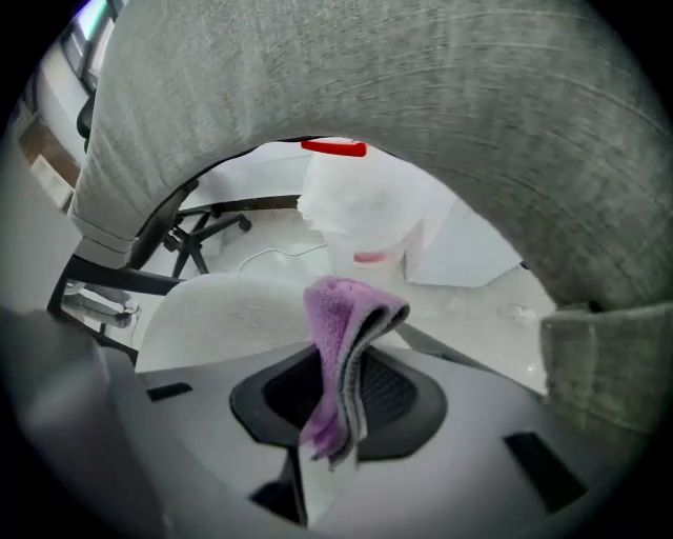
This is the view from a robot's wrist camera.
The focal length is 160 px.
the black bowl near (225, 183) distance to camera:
Black bowl not visible.
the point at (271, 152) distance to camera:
56 centimeters.
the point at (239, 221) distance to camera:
80 centimeters.
